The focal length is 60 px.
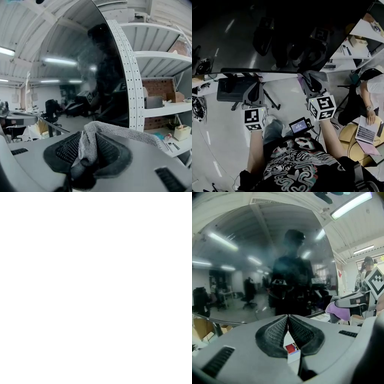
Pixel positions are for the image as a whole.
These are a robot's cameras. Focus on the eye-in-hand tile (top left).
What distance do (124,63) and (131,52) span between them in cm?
11.3

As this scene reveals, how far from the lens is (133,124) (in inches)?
14.85

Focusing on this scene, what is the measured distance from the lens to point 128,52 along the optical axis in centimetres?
41.4

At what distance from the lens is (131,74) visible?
0.401 metres

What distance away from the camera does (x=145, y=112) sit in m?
0.364

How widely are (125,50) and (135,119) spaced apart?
0.508 meters

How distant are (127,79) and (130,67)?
9.6cm

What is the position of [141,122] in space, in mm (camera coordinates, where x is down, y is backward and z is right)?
(175, -363, 317)

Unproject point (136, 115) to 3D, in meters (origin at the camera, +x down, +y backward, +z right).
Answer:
(0.123, -0.377, 0.272)

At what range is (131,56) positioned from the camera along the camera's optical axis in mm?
408

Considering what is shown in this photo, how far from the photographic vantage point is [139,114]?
0.372 metres

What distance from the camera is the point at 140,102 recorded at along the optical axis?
37.7 cm

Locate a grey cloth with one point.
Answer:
(120, 133)

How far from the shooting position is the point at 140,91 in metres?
0.382
